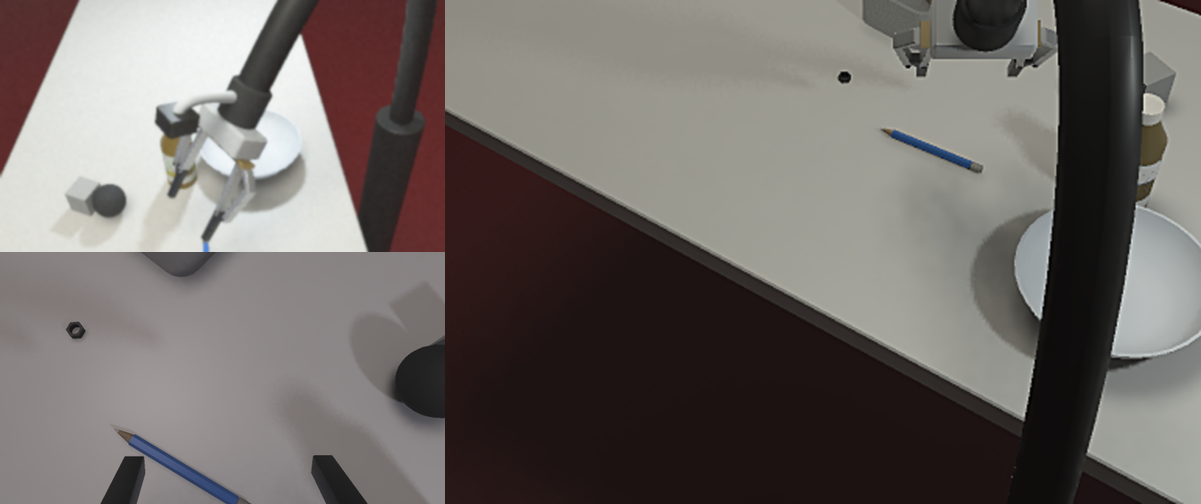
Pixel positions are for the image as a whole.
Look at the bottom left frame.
Checking: how far is the ball located at (439,381) from my camera right now (millimeters)?
=> about 244 millimetres
How distant is the pencil located at (187,472) from the ball located at (439,381) (millimeters)?
=> about 193 millimetres
does the nut located at (72,326) sit further than 400 millimetres away from the lens
Reply YES or NO.
=> NO
I want to know how far the pencil located at (187,472) is from the camera. (Unit: millimeters)
=> about 257 millimetres
